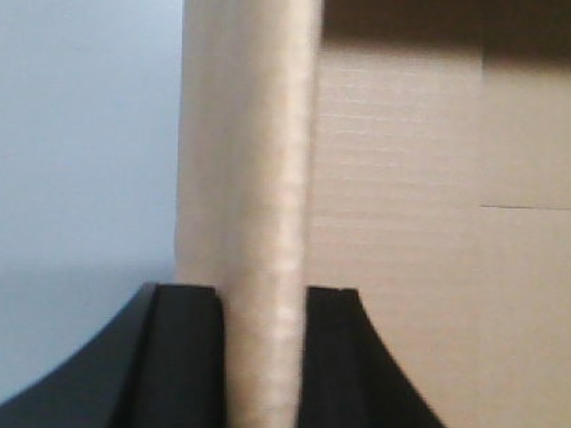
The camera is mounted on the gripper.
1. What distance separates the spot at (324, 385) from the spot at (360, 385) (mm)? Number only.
5
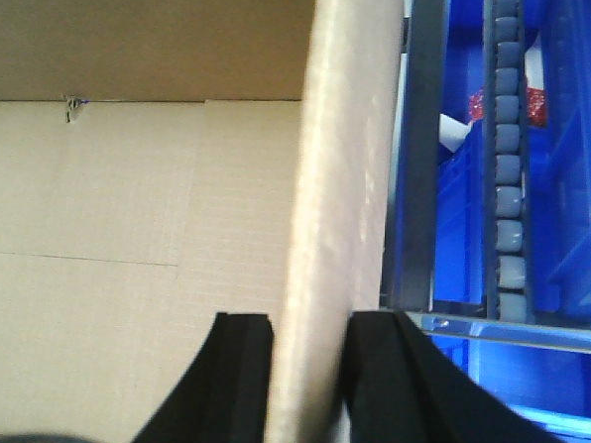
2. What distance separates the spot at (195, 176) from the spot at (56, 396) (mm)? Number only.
172
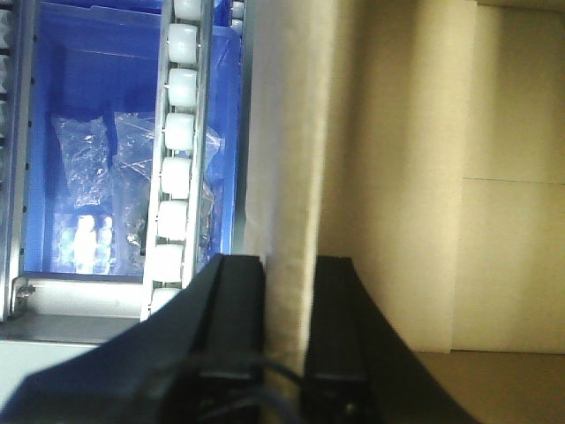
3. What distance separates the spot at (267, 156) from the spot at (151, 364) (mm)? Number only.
47
